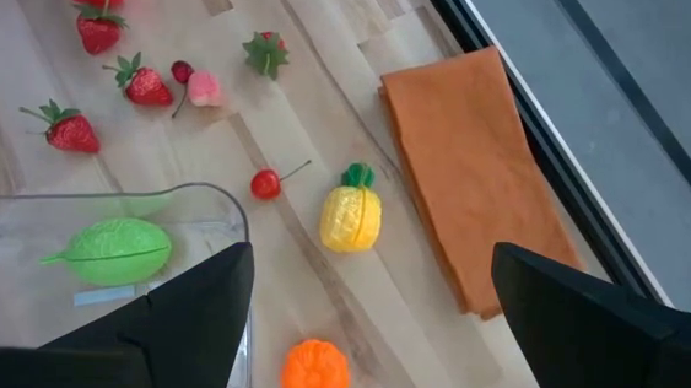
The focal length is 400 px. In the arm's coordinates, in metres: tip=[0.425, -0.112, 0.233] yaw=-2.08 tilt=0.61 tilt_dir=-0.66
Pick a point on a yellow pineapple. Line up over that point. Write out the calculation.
Yellow pineapple: pixel (349, 217)
Where the gripper would land: (330, 281)
Error right in the image ≈ 0.011 m
Error up in the image ≈ 0.048 m
Image right, in the arm's axes = (cos(yaw), sin(yaw)) = (cos(-2.08), sin(-2.08)) = (-0.487, -0.873)
Image up, in the arm's axes = (-sin(yaw), cos(yaw)) = (0.873, -0.487)
Move = error right * image right + error up * image up = 0.011 * (-0.487, -0.873) + 0.048 * (0.873, -0.487) = (0.037, -0.033) m
Target = tip + move = (0.425, -0.112) + (0.037, -0.033) = (0.462, -0.145) m
Length of the move = sqrt(0.037^2 + (-0.033)^2) = 0.050 m
Lined up to begin with (within 0.02 m)? 0.050 >= 0.02, so no
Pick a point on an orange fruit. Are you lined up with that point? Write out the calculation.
Orange fruit: pixel (316, 375)
Where the gripper would land: (330, 281)
Error right in the image ≈ -0.012 m
Error up in the image ≈ -0.067 m
Image right, in the arm's axes = (cos(yaw), sin(yaw)) = (cos(-2.08), sin(-2.08)) = (-0.487, -0.873)
Image up, in the arm's axes = (-sin(yaw), cos(yaw)) = (0.873, -0.487)
Move = error right * image right + error up * image up = -0.012 * (-0.487, -0.873) + (-0.067) * (0.873, -0.487) = (-0.053, 0.043) m
Target = tip + move = (0.425, -0.112) + (-0.053, 0.043) = (0.372, -0.069) m
Length of the move = sqrt((-0.053)^2 + 0.043^2) = 0.068 m
Lined up (within 0.02 m)? 0.068 >= 0.02, so no
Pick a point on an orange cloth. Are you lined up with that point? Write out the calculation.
Orange cloth: pixel (478, 167)
Where the gripper would land: (330, 281)
Error right in the image ≈ 0.134 m
Error up in the image ≈ 0.104 m
Image right, in the arm's axes = (cos(yaw), sin(yaw)) = (cos(-2.08), sin(-2.08)) = (-0.487, -0.873)
Image up, in the arm's axes = (-sin(yaw), cos(yaw)) = (0.873, -0.487)
Move = error right * image right + error up * image up = 0.134 * (-0.487, -0.873) + 0.104 * (0.873, -0.487) = (0.026, -0.168) m
Target = tip + move = (0.425, -0.112) + (0.026, -0.168) = (0.451, -0.280) m
Length of the move = sqrt(0.026^2 + (-0.168)^2) = 0.170 m
Lined up (within 0.02 m)? 0.170 >= 0.02, so no
